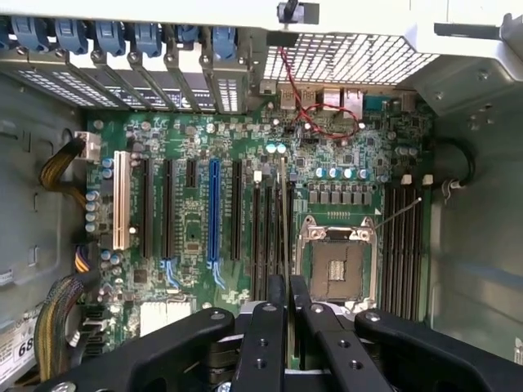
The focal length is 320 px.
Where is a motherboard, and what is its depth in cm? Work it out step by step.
Position in the image: (193, 193)
Opposite edges: (87, 233), (384, 210)
Apparent size = sqrt((384 - 87)^2 + (233 - 210)^2) = 298 px
Physical size ≈ 27.7 cm
Depth = focal length * physical size / apparent size = 320 * 27.7 / 298 = 29.7 cm
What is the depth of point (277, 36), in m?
0.160
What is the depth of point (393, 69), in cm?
22.8
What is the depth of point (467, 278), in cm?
26.2
